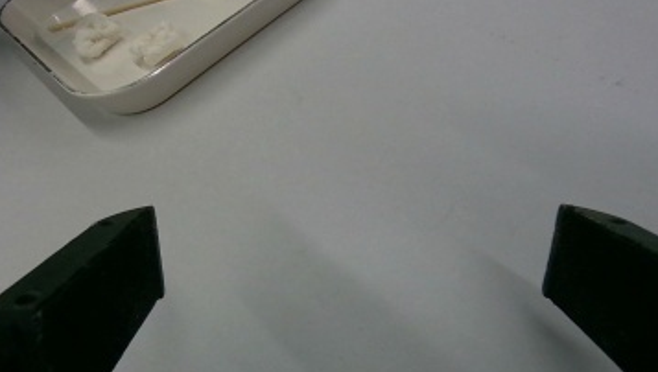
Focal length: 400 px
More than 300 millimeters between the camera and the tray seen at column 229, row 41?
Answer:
no
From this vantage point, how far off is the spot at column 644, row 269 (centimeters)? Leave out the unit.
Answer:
6.8
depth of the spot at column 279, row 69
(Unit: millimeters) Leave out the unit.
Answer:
180
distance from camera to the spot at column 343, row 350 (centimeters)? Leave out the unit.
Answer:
10.6
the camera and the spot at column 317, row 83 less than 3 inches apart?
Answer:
no
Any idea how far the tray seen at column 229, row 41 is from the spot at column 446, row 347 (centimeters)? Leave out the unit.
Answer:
15.5
